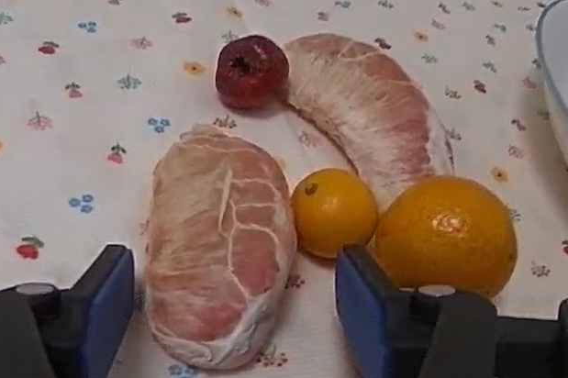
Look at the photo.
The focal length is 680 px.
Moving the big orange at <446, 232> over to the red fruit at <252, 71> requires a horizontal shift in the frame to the left.
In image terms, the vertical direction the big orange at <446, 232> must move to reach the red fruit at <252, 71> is up.
